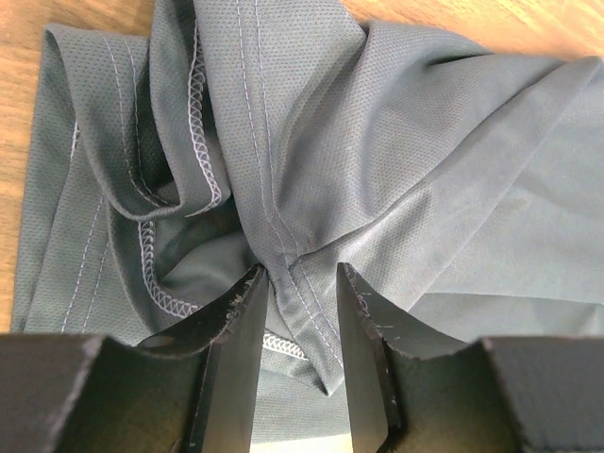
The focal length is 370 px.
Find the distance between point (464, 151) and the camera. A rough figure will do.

The distance from the camera to point (464, 151) is 15 cm.

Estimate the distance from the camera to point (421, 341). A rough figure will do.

The image puts point (421, 341) at a depth of 7 cm.

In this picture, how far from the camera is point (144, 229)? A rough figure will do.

The distance from the camera to point (144, 229) is 13 cm.

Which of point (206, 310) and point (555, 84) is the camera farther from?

As for point (206, 310) and point (555, 84), the farther away is point (555, 84).

